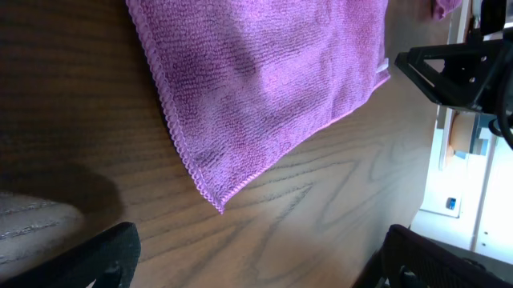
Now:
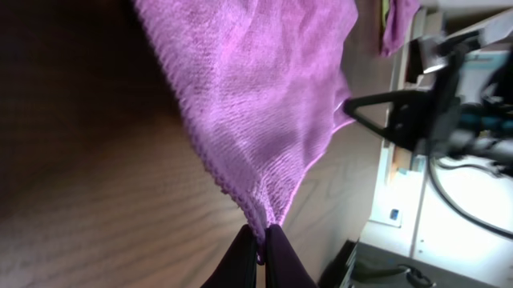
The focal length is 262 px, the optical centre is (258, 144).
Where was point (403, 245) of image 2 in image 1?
[462, 237]
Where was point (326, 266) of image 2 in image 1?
[370, 258]
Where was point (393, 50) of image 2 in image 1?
[448, 10]
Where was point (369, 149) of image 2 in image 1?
[419, 128]
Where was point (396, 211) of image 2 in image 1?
[453, 200]
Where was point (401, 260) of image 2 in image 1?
[461, 253]
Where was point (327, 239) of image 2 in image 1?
[371, 227]
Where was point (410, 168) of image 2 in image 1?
[471, 151]
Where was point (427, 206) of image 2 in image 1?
[492, 194]
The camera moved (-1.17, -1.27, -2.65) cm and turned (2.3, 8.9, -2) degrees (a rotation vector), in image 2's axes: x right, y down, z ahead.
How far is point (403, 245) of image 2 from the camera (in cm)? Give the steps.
Match in image 1: (462, 237)
Lens distortion: small
With the camera's turn undone = (462, 237) rotated by (-2.3, -8.9, 2) degrees = (403, 245)
Shift in x = 403 - 403 = 0 px, too small to triangulate
Depth ≈ 354.1 cm
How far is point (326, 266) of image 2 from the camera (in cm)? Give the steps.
Match in image 1: (370, 258)
Lens distortion: small
With the camera's turn undone = (370, 258) rotated by (-2.3, -8.9, 2) degrees = (322, 268)
Shift in x = 322 - 326 = -4 px, too small to triangulate
Depth ≈ 46.1 cm
